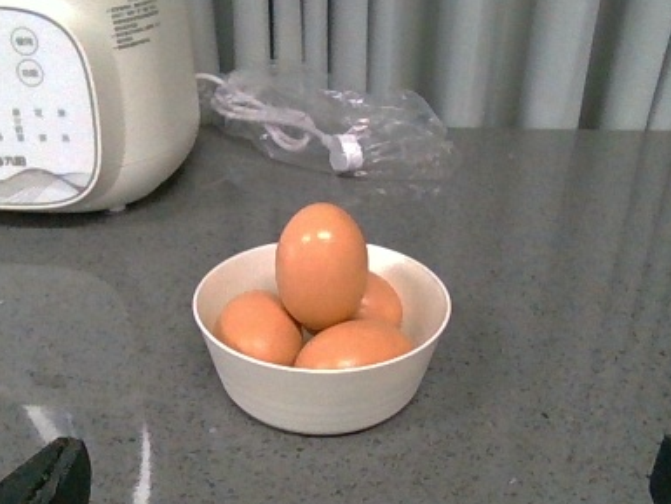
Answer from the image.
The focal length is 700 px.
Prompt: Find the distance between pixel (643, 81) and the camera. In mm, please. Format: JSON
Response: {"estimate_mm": 723}

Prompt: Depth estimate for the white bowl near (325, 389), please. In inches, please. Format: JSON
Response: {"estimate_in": 11}

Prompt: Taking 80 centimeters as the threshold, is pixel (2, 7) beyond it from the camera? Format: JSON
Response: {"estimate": false}

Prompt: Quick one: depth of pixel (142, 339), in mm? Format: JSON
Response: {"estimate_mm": 371}

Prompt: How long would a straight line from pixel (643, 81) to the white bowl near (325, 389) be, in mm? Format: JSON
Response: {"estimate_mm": 589}

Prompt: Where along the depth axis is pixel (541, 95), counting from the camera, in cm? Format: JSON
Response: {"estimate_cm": 74}

